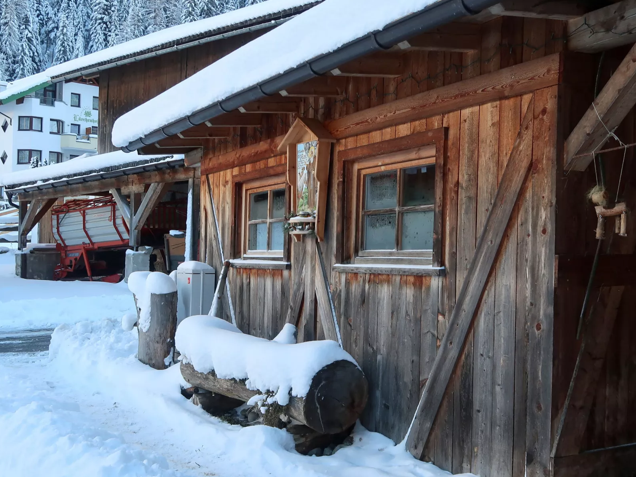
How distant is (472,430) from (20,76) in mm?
59894

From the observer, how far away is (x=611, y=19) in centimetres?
341

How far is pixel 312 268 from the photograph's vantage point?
238 inches

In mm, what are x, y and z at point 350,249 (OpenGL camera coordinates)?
(279, -95, -5559)

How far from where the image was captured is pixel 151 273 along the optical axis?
310 inches

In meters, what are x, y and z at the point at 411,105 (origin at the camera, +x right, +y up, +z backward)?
(0.70, 0.99, -4.79)

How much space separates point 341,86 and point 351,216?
1.14m

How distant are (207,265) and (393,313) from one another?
374cm

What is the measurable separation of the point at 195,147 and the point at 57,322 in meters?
5.86

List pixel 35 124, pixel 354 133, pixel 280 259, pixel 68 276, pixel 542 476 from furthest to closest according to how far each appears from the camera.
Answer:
pixel 35 124, pixel 68 276, pixel 280 259, pixel 354 133, pixel 542 476

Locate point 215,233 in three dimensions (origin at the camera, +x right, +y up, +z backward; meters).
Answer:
(-1.29, 0.06, -8.13)

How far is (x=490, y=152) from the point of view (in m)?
4.12

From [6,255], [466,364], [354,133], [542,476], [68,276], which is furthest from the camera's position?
[6,255]

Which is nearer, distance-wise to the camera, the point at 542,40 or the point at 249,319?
the point at 542,40

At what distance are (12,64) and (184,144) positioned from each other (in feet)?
182

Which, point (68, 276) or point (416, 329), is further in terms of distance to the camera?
point (68, 276)

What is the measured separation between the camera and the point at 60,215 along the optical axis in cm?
1972

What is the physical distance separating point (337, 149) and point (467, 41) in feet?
5.83

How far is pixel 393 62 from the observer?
15.8ft

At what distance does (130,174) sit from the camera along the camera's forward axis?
43.3ft

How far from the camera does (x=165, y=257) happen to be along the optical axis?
1747 cm

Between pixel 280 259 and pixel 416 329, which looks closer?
pixel 416 329

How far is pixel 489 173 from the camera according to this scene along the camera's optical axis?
4.12 meters
